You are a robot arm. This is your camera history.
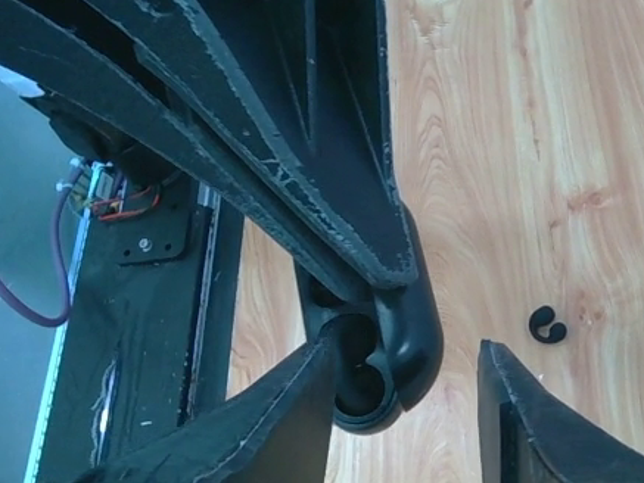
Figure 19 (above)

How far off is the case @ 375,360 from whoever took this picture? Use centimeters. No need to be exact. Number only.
16

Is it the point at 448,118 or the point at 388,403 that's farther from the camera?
point at 448,118

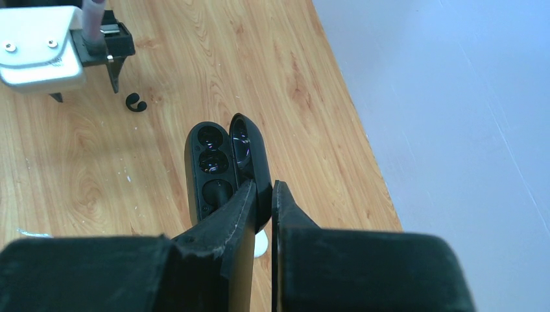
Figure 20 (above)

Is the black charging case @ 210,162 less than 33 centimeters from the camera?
yes

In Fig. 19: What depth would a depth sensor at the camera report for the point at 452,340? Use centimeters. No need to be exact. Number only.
45

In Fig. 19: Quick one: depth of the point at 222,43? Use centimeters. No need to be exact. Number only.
13

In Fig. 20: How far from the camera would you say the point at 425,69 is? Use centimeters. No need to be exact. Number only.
51

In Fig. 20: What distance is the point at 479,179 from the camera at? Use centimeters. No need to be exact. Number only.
47

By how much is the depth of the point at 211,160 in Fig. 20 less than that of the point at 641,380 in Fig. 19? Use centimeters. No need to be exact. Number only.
23

